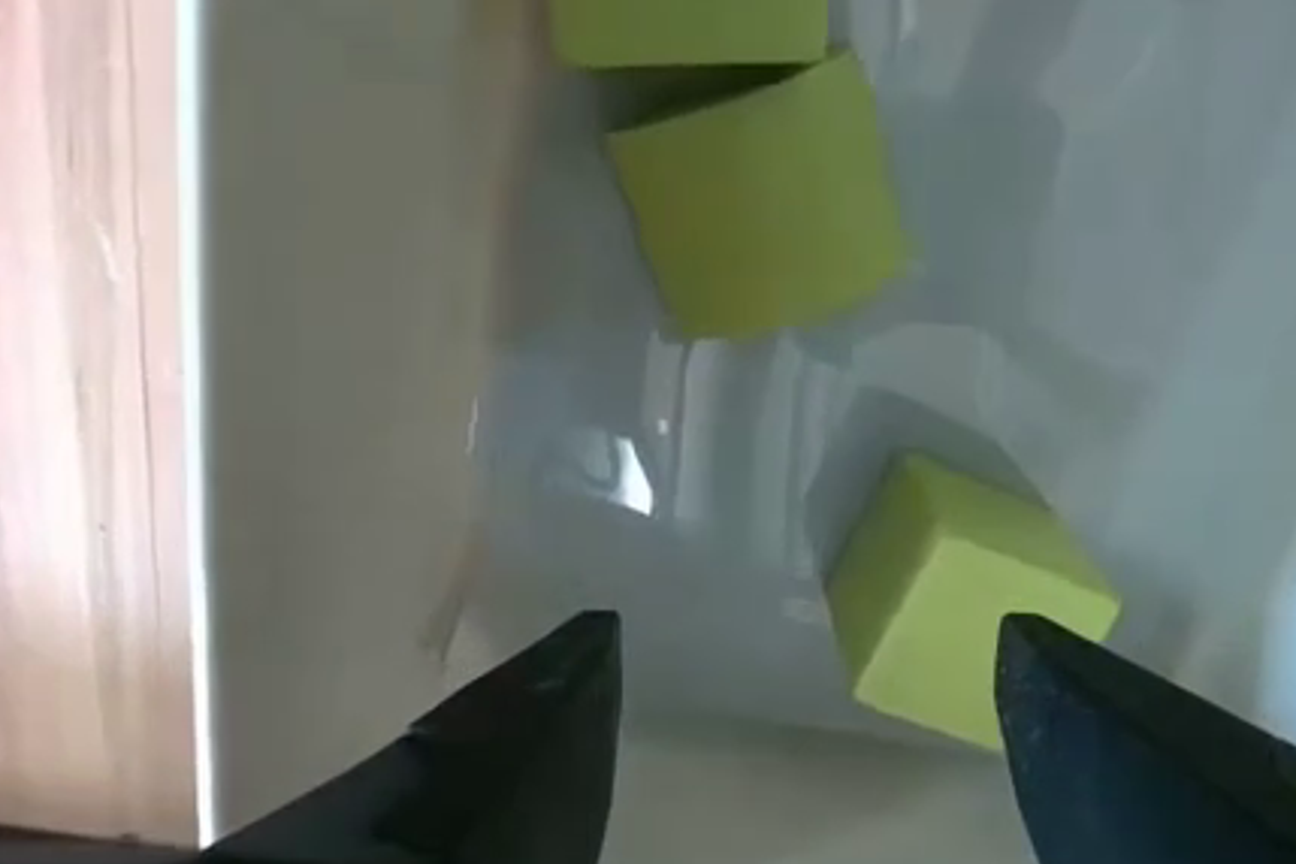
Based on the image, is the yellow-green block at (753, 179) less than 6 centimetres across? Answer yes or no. yes
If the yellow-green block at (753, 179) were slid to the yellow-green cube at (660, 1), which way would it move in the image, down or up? up
